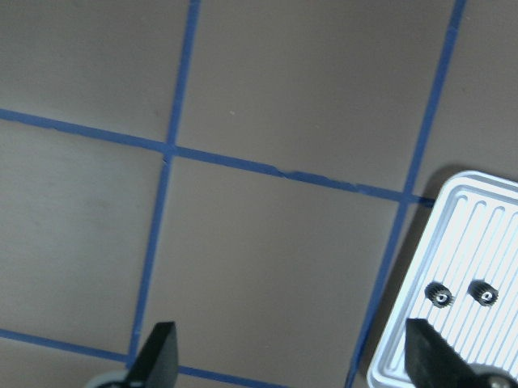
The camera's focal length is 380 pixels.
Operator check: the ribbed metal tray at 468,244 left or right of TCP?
Right.
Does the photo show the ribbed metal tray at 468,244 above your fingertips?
Yes.
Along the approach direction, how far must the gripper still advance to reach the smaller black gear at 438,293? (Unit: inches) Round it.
Approximately 9 inches.
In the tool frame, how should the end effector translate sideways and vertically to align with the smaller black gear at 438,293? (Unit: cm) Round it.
Right by 17 centimeters, then down by 7 centimeters.
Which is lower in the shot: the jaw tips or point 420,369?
Point 420,369.
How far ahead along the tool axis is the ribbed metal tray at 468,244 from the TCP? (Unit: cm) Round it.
Approximately 22 centimeters.
